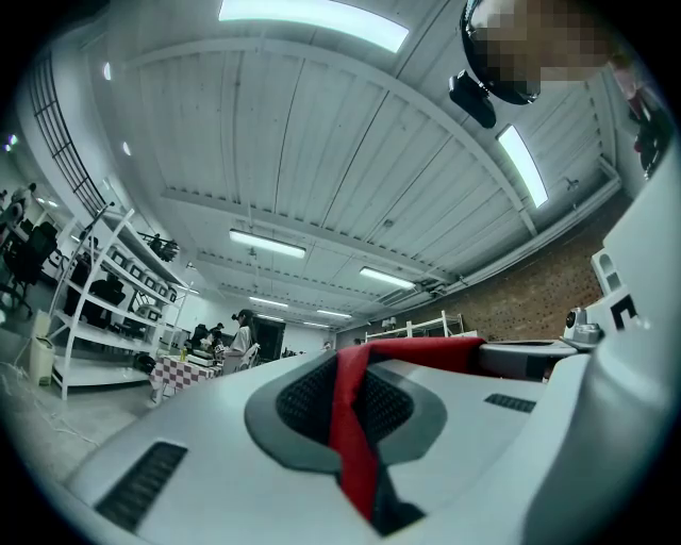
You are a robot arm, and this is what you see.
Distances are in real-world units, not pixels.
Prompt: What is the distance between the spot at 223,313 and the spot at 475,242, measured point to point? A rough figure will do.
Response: Around 6.8 m

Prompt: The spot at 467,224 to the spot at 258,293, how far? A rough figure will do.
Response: Around 5.4 m

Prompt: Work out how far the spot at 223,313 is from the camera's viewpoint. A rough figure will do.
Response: Around 4.6 m

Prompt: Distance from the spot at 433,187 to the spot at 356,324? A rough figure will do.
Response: Around 4.6 m

